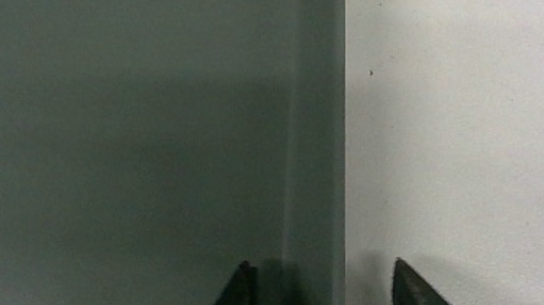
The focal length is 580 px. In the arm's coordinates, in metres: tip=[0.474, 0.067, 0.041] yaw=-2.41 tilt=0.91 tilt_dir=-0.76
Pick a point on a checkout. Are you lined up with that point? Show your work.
Checkout: at (543, 80)
Where the gripper would land, going straight down: (312, 277)
Offset right in the picture ≈ 0.049 m
Offset up in the picture ≈ 0.043 m
Picture right, in the arm's axes = (cos(yaw), sin(yaw)) = (cos(-2.41), sin(-2.41)) = (-0.744, -0.668)
Picture up, in the arm's axes = (-sin(yaw), cos(yaw)) = (0.668, -0.744)
Move = offset right * picture right + offset up * picture up = 0.049 * (-0.744, -0.668) + 0.043 * (0.668, -0.744) = (-0.008, -0.065) m
Target = tip + move = (0.474, 0.067) + (-0.008, -0.065) = (0.466, 0.002) m
Length of the move = sqrt((-0.008)^2 + (-0.065)^2) = 0.065 m
Lined up (within 0.02 m)? 0.065 >= 0.02, so no
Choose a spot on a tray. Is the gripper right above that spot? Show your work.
Tray: at (48, 80)
Where the gripper would land, going straight down: (312, 277)
Offset right in the picture ≈ -0.055 m
Offset up in the picture ≈ 0.041 m
Picture right, in the arm's axes = (cos(yaw), sin(yaw)) = (cos(-2.41), sin(-2.41)) = (-0.744, -0.668)
Picture up, in the arm's axes = (-sin(yaw), cos(yaw)) = (0.668, -0.744)
Move = offset right * picture right + offset up * picture up = -0.055 * (-0.744, -0.668) + 0.041 * (0.668, -0.744) = (0.068, 0.006) m
Target = tip + move = (0.474, 0.067) + (0.068, 0.006) = (0.542, 0.073) m
Length of the move = sqrt(0.068^2 + 0.006^2) = 0.068 m
Lined up (within 0.02 m)? 0.068 >= 0.02, so no
